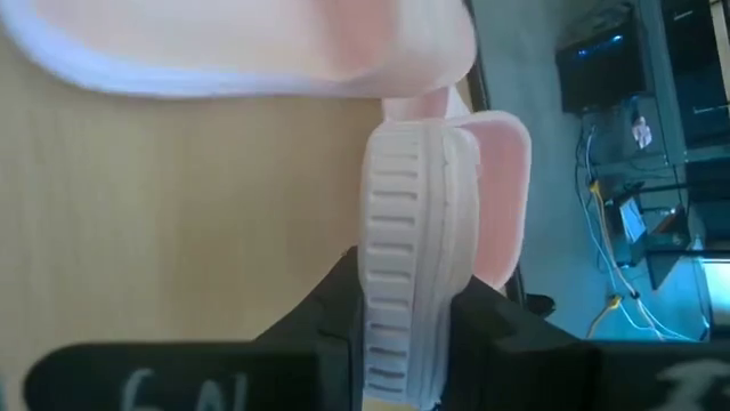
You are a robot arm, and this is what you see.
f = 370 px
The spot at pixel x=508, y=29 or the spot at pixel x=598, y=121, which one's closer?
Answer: The spot at pixel x=508, y=29
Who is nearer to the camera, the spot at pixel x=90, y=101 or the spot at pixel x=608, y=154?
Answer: The spot at pixel x=90, y=101
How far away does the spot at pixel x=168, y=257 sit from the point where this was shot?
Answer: About 0.15m
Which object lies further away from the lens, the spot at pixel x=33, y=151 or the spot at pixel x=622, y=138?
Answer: The spot at pixel x=622, y=138
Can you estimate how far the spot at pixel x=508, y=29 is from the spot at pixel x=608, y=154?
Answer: About 1.39m
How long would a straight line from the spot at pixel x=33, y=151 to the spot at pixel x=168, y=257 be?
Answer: About 0.06m
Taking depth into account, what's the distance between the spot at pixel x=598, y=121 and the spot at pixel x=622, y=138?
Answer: About 0.22m
